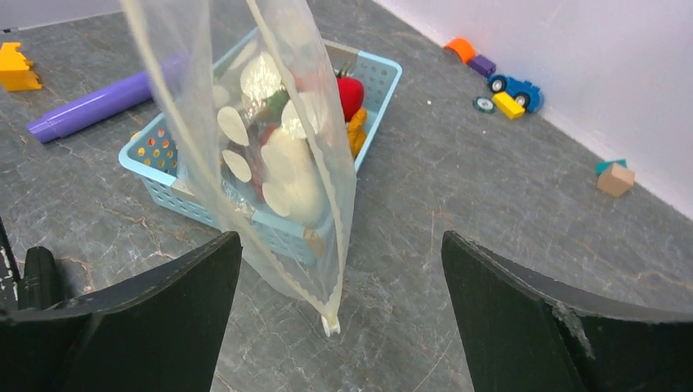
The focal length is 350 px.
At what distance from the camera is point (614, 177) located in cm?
48.0

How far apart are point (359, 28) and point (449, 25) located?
0.174m

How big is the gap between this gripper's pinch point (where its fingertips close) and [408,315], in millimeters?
237

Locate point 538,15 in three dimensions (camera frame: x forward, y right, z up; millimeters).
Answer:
(553, 306, 287)

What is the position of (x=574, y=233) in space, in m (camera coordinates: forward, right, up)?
(0.445, 0.292, -0.047)

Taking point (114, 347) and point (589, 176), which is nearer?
point (114, 347)

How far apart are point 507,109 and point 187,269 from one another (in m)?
0.585

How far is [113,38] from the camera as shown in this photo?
0.560 metres

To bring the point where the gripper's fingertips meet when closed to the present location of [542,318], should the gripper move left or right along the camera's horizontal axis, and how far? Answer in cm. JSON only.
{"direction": "right", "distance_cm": 4.4}

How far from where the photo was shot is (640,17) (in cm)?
46.2

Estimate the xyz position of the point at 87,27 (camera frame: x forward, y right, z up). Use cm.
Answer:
(56.8, -41.7, 27.6)

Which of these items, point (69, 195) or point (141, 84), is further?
point (141, 84)

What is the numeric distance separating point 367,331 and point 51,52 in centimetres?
59.9

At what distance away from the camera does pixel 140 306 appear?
0.076 m

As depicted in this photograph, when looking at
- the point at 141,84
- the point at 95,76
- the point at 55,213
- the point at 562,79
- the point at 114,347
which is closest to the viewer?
the point at 114,347

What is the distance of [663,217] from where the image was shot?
0.483 meters

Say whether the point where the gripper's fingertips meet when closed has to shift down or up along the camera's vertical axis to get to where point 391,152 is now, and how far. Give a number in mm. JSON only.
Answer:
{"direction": "up", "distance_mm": 79}

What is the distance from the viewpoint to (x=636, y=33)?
0.472 meters

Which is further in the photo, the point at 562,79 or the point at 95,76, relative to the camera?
the point at 562,79

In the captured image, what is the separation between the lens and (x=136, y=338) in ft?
0.244

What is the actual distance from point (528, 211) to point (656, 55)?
27.1 cm

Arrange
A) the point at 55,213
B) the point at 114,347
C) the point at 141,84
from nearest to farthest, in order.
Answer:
the point at 114,347
the point at 55,213
the point at 141,84

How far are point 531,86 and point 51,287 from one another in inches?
26.77

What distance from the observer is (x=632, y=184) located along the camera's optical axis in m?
0.515

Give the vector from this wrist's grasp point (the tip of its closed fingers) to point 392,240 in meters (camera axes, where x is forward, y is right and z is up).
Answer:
(0.254, 0.056, -0.033)

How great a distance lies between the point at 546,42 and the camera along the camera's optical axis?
561 millimetres

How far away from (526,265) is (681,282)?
7.73 inches
